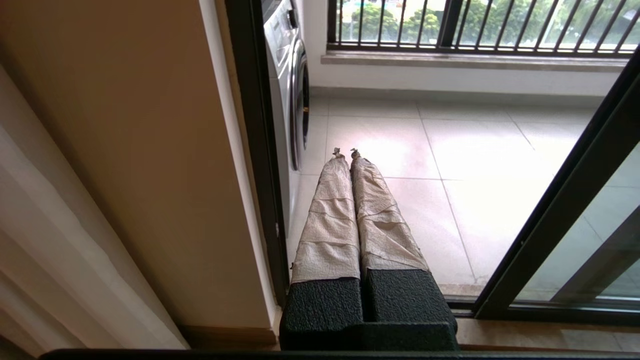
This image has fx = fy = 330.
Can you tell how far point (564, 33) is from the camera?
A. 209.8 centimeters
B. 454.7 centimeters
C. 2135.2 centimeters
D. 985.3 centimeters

A. 209.8 centimeters

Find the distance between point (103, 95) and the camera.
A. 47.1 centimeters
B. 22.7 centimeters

A. 47.1 centimeters

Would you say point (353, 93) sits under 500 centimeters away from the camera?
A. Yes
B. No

A. Yes

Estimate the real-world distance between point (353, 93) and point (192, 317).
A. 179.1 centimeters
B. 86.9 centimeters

A. 179.1 centimeters

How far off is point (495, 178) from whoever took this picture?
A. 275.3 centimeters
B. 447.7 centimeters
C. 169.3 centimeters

C. 169.3 centimeters

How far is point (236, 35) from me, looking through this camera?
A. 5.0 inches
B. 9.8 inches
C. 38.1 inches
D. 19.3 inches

D. 19.3 inches

